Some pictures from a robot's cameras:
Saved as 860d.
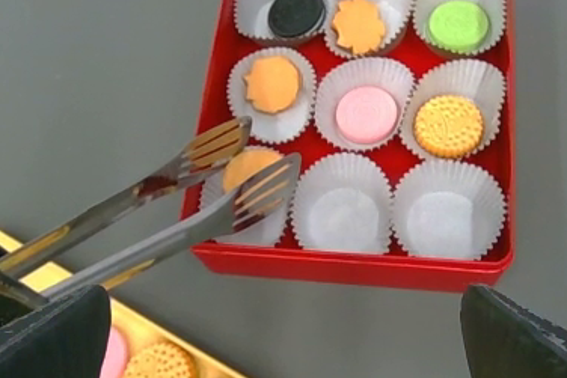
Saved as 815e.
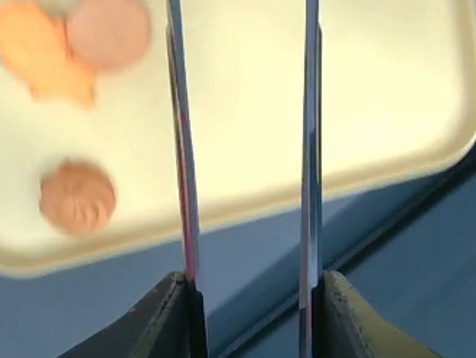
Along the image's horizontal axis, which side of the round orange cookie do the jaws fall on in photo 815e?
Right.
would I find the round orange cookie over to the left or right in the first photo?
Right.
